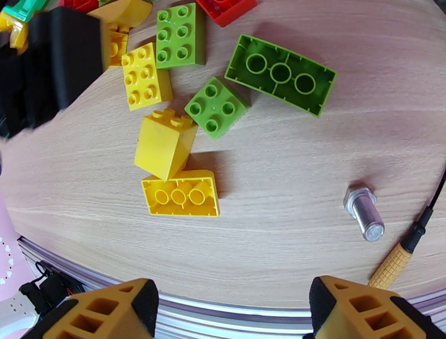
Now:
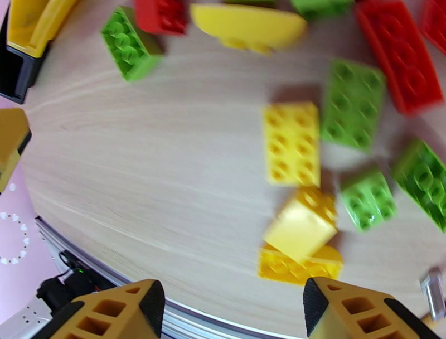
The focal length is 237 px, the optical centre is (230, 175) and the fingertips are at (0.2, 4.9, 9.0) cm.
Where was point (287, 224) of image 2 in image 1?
[142, 142]
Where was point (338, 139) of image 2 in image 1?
[166, 59]
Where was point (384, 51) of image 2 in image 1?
out of view
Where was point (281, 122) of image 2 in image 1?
[130, 61]
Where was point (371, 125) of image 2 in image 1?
[189, 42]
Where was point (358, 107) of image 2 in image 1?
[176, 33]
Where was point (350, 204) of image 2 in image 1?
[193, 110]
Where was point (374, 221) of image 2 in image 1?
[221, 121]
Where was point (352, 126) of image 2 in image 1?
[174, 48]
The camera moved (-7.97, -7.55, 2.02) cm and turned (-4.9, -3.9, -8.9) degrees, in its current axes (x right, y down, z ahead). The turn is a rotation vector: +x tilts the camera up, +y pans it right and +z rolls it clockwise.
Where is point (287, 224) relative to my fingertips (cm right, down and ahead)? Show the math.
Match in image 1: (142, 142)
Lens distortion: small
Corrected for the turn = (142, 142) rotated by (4.9, 3.9, 8.9) degrees = (166, 110)
Parallax in x = 166 − 287 = -121 px
Pixels from centre = 166 − 230 = -64 px
Depth = (focal length × move right − pixels from centre × move ahead) / parallax = (237 × (-7.97) − (-64) × 2.02) / (-121) = (-1888.89 − (-129.28)) / (-121) = -1759.61 / (-121) = 14.5 cm
Right of the camera ≈ 3.6 cm
Down from the camera ≈ 3.2 cm
From the fingertips = (right, down, depth) − fingertips = (3.6, 3.2, 14.5) − (0.2, 4.9, 9.0) = (3.4, -1.7, 5.5) cm
If I closed now, would that point be between the fingertips? no
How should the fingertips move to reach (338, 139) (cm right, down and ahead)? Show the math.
Match in image 1: (166, 59)
Lens distortion: too large to triangulate
Estimated depth ≈ 11.8 cm
Right of the camera ≈ 5.9 cm
Down from the camera ≈ -2.0 cm
From the fingertips = (right, down, depth) − fingertips = (5.9, -2.0, 11.8) − (0.2, 4.9, 9.0) = (5.7, -6.9, 2.8) cm
If I closed now, would that point be between the fingertips? no
